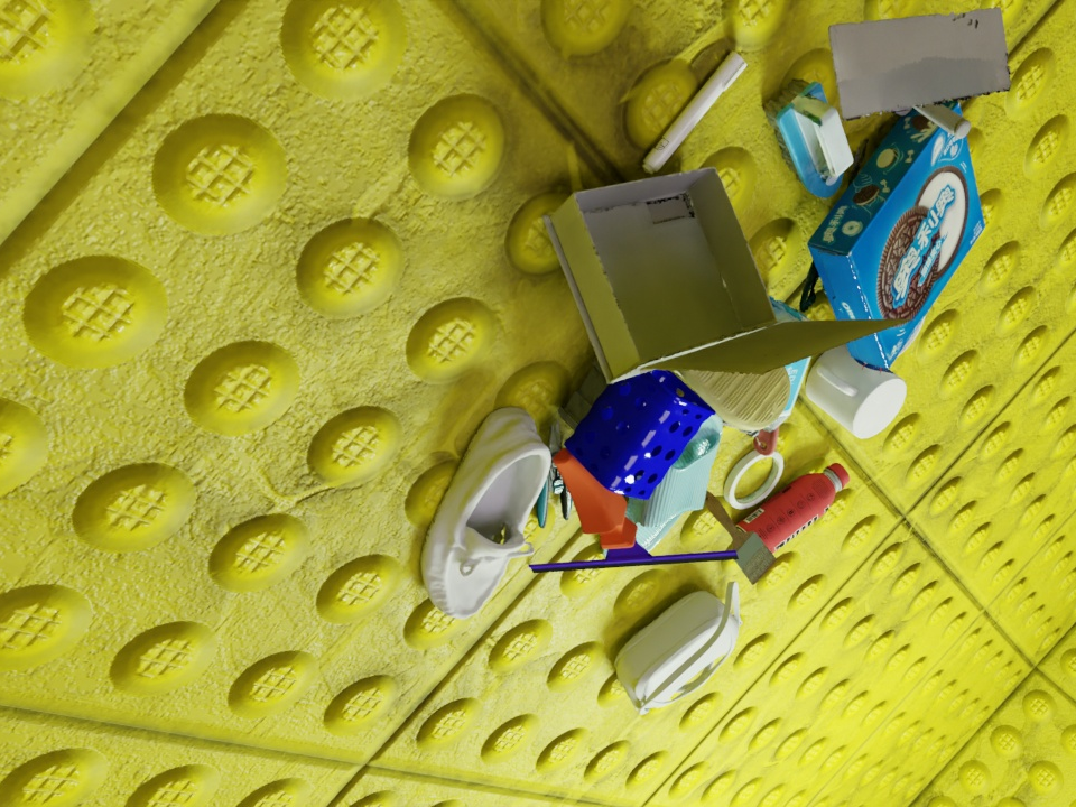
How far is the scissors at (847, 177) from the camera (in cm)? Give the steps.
Edges: (866, 139), (804, 313)
Physical size parallel to the image plane: about 20.6 cm
Size in the image = sqrt((866 - 804)^2 + (313 - 139)^2) = 185 px
Focal length: about 1030 px
Depth = focal length * physical size / size in the image = 1030 * 20.6 / 185 = 114.7 cm
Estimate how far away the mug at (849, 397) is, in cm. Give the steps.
Edges: (816, 361), (894, 419)
Physical size parallel to the image plane: about 12.3 cm
Size in the image = sqrt((894 - 816)^2 + (419 - 361)^2) = 97 px
Depth = focal length * physical size / size in the image = 1030 * 12.3 / 97 = 130.6 cm
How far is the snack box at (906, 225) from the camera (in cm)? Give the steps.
Edges: (970, 154), (848, 346)
Physical size parallel to the image plane: about 25.3 cm
Size in the image = sqrt((970 - 848)^2 + (346 - 154)^2) = 227 px
Depth = focal length * physical size / size in the image = 1030 * 25.3 / 227 = 114.8 cm
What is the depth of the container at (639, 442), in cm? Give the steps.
Edges: (678, 377), (597, 480)
Physical size parallel to the image plane: about 12.9 cm
Size in the image = sqrt((678 - 597)^2 + (480 - 377)^2) = 131 px
Depth = focal length * physical size / size in the image = 1030 * 12.9 / 131 = 101.4 cm
